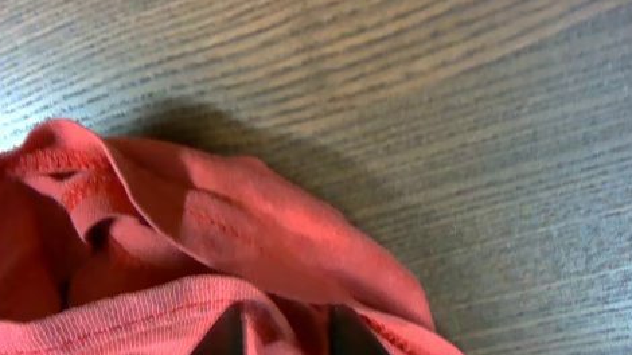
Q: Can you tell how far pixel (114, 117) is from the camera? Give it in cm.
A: 12.6cm
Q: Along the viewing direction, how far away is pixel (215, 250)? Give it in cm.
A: 10.8cm
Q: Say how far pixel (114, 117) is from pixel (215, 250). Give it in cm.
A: 5.3cm
